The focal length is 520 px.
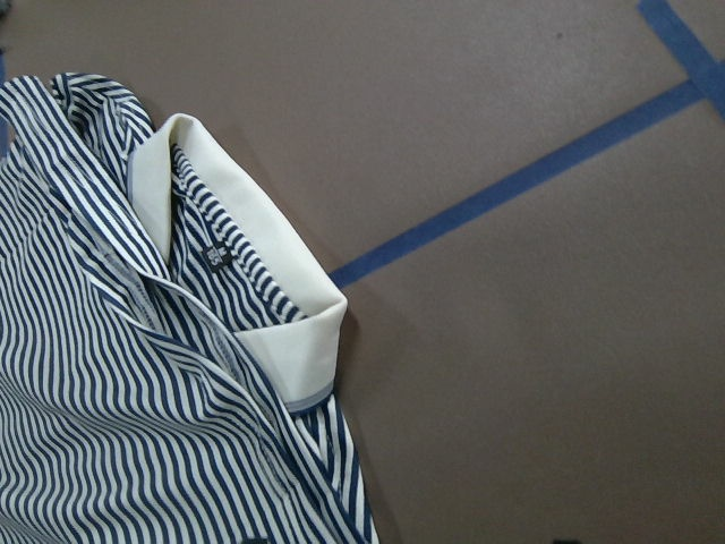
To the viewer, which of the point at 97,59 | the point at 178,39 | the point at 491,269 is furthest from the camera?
the point at 97,59

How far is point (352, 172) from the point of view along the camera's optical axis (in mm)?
253

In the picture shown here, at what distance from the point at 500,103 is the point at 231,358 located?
6.49 inches

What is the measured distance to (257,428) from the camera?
22.8 cm

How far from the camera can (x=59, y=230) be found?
0.341 metres

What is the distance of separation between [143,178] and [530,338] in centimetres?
22.7

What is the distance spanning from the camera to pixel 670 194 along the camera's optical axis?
0.188 meters

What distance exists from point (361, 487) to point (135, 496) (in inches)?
4.53

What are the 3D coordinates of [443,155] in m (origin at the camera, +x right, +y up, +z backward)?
(0.035, 0.051, -0.233)

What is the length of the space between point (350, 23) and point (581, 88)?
0.423ft

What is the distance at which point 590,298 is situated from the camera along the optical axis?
0.191 metres

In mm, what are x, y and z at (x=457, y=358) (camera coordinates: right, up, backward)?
(37, -35, -208)

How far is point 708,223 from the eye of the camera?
18.0cm

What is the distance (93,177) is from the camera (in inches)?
12.38

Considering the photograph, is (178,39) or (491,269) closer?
(491,269)

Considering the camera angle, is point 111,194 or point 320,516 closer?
point 320,516

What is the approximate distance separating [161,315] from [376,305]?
113 mm

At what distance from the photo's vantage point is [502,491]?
0.189 metres

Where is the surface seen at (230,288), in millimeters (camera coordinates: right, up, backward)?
(-67, -9, -261)

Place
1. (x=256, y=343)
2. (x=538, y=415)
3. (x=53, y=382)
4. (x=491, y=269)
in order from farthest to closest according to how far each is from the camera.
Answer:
(x=53, y=382), (x=256, y=343), (x=491, y=269), (x=538, y=415)

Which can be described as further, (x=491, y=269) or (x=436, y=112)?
(x=436, y=112)

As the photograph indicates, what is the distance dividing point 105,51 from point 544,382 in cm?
37.1

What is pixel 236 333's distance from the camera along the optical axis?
24.7 cm
